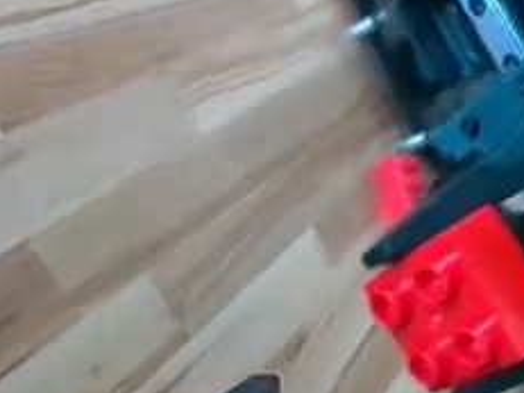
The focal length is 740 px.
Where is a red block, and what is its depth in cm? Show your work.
Position in the image: (463, 310)
Opposite edges: (424, 243), (502, 369)
Size in the image = √((502 - 424)² + (369 - 243)²) = 148 px
True size ≈ 3.5 cm
Distance = focal length · true size / size in the image = 740 · 3.5 / 148 = 17.5 cm
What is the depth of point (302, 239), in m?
0.492
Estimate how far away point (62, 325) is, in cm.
33.2
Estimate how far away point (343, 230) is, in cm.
53.2
